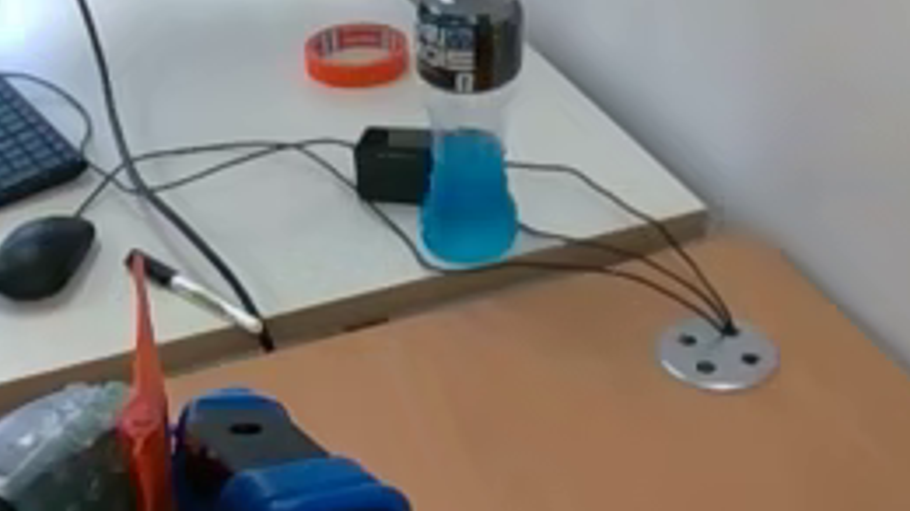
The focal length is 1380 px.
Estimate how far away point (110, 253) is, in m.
1.02
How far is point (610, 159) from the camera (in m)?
1.06
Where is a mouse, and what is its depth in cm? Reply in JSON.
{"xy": [40, 260], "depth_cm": 98.4}
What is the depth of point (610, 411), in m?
0.85
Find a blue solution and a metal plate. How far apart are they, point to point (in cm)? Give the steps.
Blue solution: pixel (467, 208), depth ≈ 96.1 cm
Metal plate: pixel (715, 362), depth ≈ 87.7 cm
Offset across the image ≈ 18.5 cm
Depth offset = 96.1 - 87.7 = 8.4 cm
Straight-line distance = sqrt(offset across the image^2 + depth offset^2) = sqrt(18.5^2 + 8.4^2) = 20.3 cm
